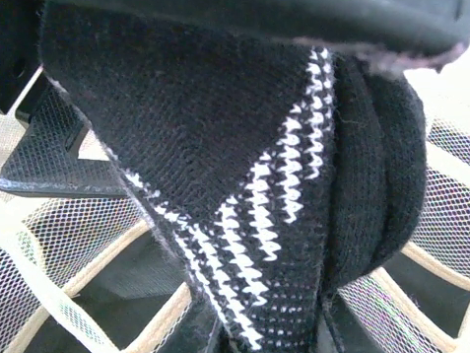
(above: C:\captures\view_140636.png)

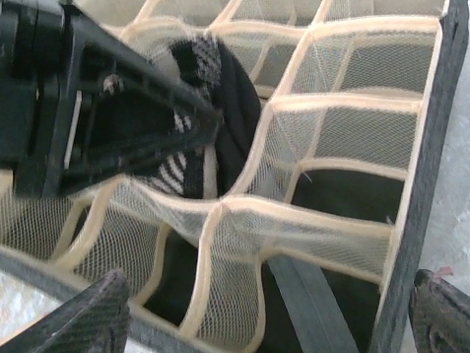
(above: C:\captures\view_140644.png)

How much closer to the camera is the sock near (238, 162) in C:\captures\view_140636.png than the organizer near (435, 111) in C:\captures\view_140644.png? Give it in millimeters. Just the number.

99

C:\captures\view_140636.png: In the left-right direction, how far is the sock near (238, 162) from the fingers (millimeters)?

left by 5

